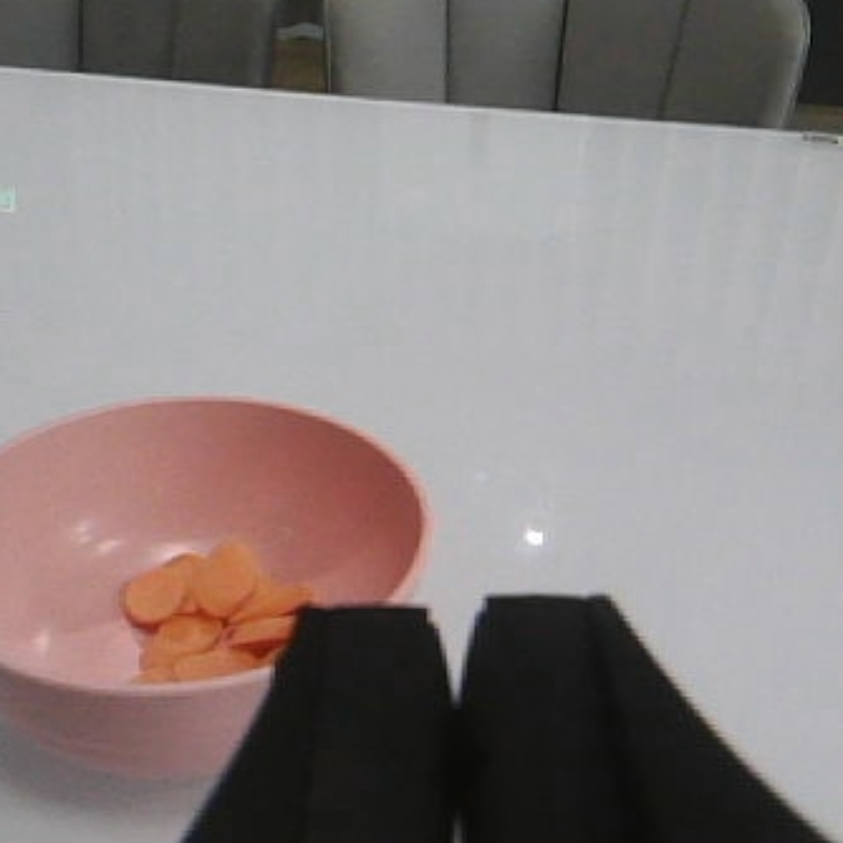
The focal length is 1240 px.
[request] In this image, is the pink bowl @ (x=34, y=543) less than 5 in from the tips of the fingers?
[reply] no
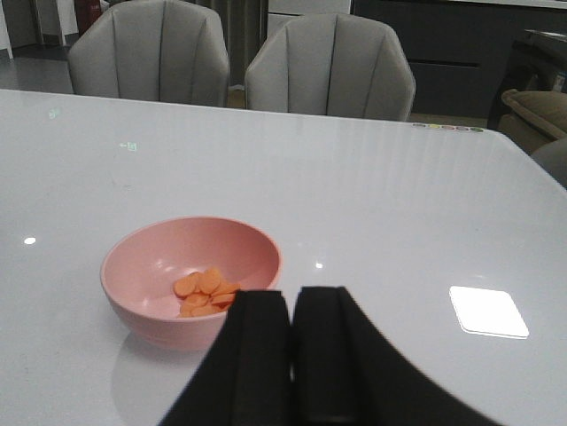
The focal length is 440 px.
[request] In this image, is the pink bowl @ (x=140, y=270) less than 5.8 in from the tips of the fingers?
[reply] no
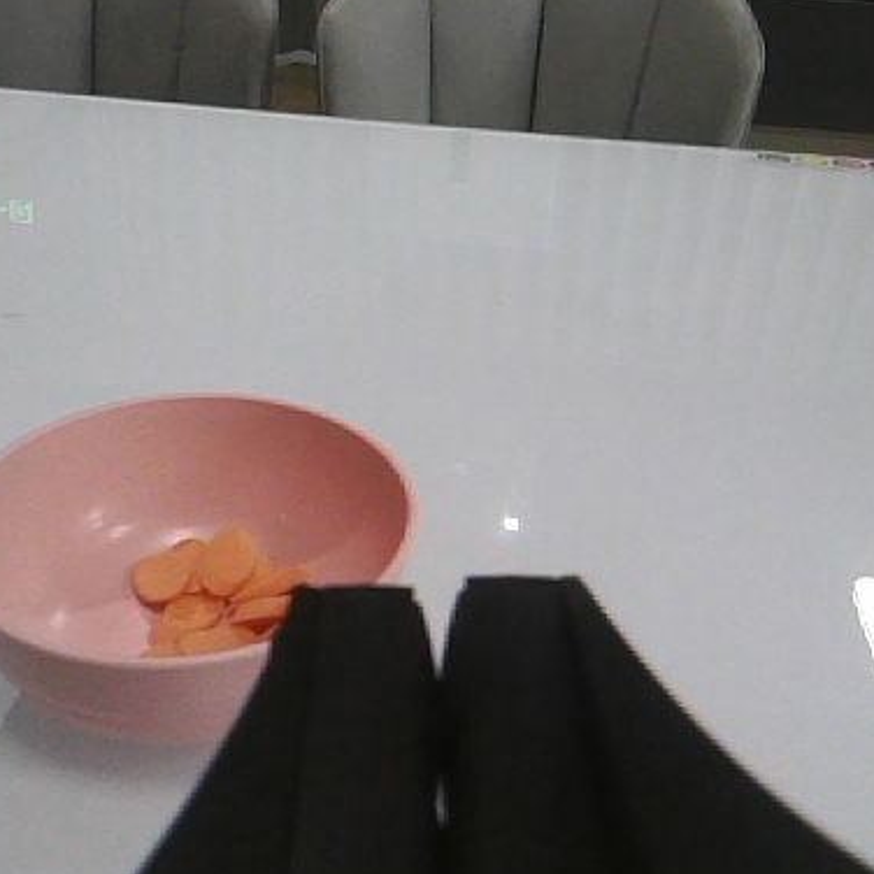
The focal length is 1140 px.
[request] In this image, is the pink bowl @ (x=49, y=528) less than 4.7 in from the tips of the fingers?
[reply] no
